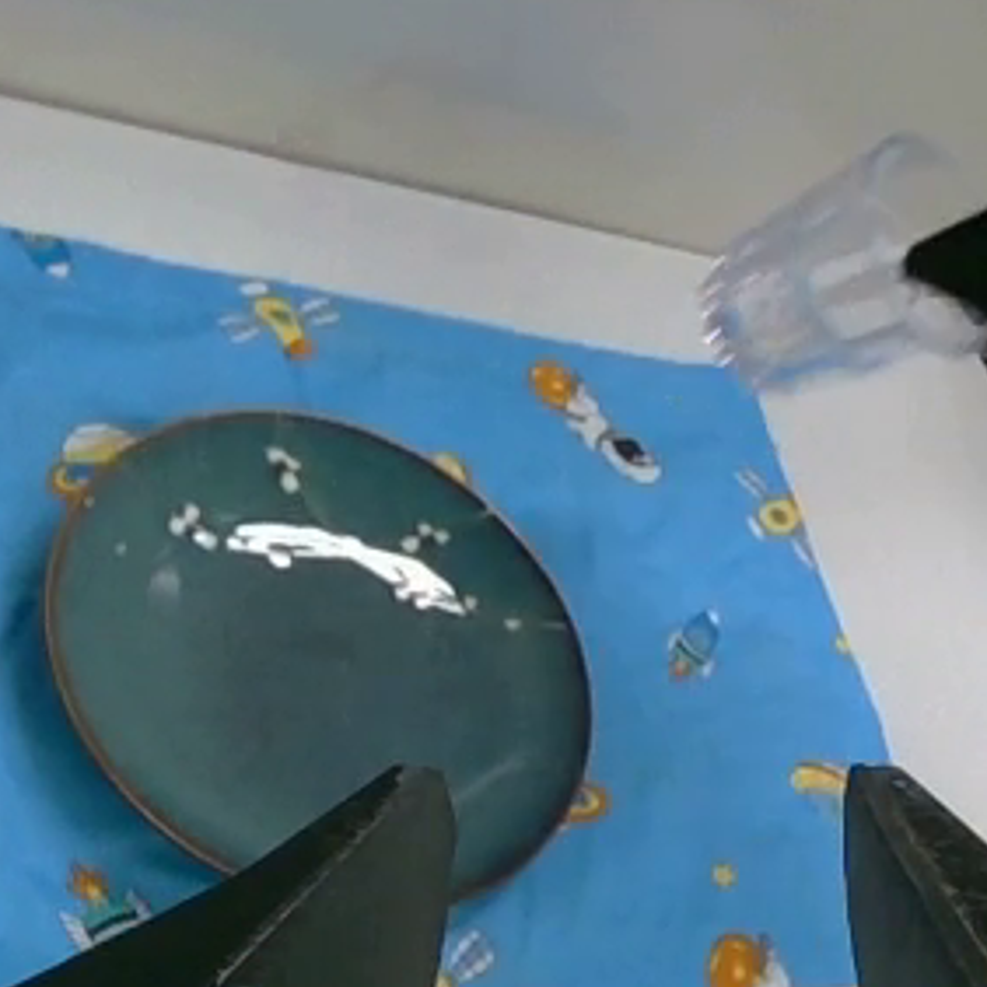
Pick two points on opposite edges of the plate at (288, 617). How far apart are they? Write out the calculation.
True span: about 21.2 cm
Edges: (46, 619), (585, 676)
Span in pixels = sqrt((585 - 46)^2 + (676 - 619)^2) = 542 px
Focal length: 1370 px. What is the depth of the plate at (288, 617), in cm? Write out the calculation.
Depth = focal length * true span / span in pixels = 1370 * 21.2 / 542 = 53.6 cm
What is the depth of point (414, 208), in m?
0.71
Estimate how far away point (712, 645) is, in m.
0.68
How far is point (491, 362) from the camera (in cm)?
68.5
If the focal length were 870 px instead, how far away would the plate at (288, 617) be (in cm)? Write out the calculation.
Depth = focal length * true span / span in pixels = 870 * 21.2 / 542 = 34.0 cm
